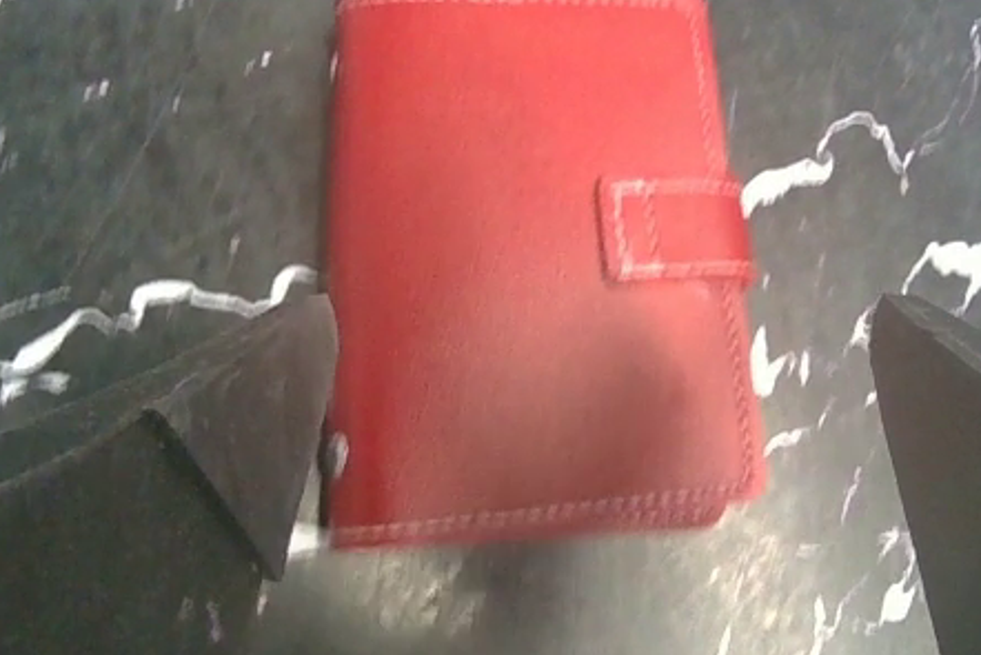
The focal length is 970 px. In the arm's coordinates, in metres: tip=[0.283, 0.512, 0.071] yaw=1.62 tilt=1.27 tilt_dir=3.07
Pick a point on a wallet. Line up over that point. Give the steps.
Wallet: at (535, 229)
Spot straight below the gripper: (547, 347)
Error right in the image ≈ -0.003 m
Error up in the image ≈ 0.021 m
Image right, in the arm's axes = (cos(yaw), sin(yaw)) = (cos(1.62), sin(1.62)) = (-0.049, 0.999)
Image up, in the arm's axes = (-sin(yaw), cos(yaw)) = (-0.999, -0.049)
Move = error right × image right + error up × image up = -0.003 × (-0.049, 0.999) + 0.021 × (-0.999, -0.049) = (-0.021, -0.004) m
Goal = tip + move = (0.283, 0.512) + (-0.021, -0.004) = (0.262, 0.508) m
Distance to move = √((-0.021)² + (-0.004)²) = 0.021 m
Lined up to begin with (within 0.02 m)? 0.021 ≥ 0.02, so no
